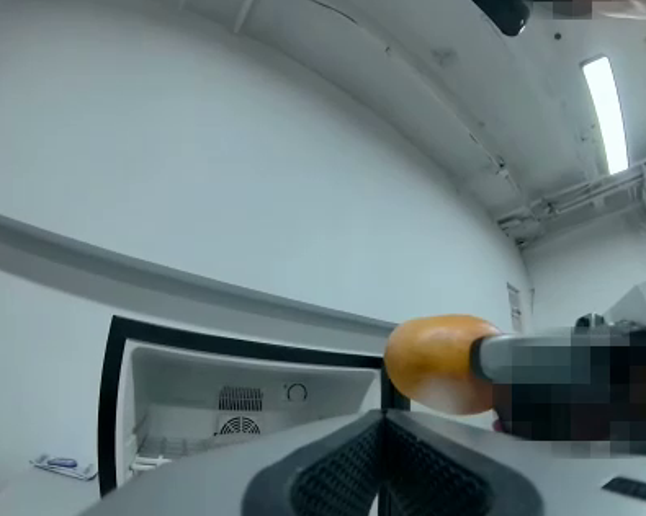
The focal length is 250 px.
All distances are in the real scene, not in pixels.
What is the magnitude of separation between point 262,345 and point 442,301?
1471 millimetres

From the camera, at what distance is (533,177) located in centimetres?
197.9

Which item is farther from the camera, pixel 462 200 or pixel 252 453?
pixel 462 200

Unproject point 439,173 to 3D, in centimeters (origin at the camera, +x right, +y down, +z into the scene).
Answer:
(103.0, -80.3, 205.8)

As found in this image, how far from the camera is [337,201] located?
1325 millimetres

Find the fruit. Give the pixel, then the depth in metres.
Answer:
(435, 361), 0.119 metres

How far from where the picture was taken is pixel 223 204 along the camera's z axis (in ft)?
3.356

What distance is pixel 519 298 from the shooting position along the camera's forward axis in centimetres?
221.7

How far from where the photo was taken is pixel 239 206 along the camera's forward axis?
105.5 cm

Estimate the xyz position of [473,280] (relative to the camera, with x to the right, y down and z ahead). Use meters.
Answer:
(1.237, 0.166, 1.788)

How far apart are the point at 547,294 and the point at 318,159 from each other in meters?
3.057

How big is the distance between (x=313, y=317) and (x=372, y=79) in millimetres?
1730

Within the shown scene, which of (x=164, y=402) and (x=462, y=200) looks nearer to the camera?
(x=164, y=402)

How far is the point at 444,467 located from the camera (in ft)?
0.177

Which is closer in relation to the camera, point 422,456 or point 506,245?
point 422,456

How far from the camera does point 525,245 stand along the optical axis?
105.32 inches

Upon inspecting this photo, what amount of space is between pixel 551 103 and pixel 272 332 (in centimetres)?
266.4

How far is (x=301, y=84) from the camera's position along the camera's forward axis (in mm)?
1530
